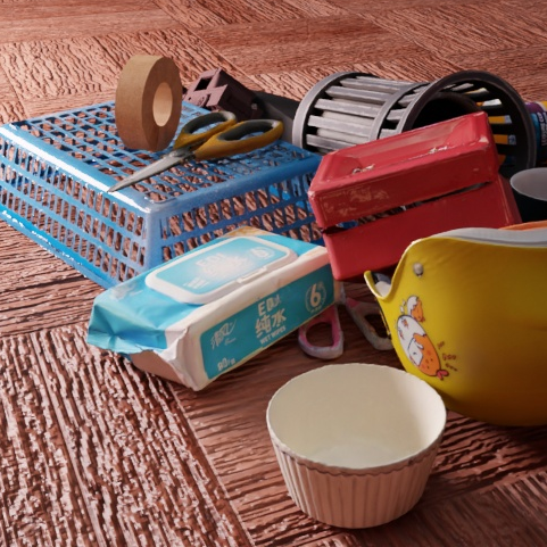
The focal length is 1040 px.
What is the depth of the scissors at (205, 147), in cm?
99.9
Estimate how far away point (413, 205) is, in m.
0.806
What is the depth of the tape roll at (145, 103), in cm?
102.0
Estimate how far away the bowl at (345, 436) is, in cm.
68.0
